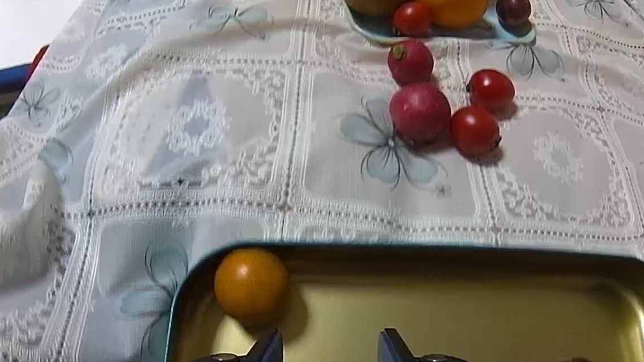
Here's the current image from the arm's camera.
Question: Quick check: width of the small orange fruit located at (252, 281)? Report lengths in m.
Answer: The small orange fruit located at (252, 281): about 0.037 meters.

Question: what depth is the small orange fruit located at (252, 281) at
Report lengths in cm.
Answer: Estimated at 19.6 centimeters.

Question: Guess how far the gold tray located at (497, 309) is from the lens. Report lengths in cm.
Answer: Somewhere near 23.8 centimeters.

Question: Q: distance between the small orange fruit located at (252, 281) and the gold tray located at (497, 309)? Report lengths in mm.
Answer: 145 millimeters or so.

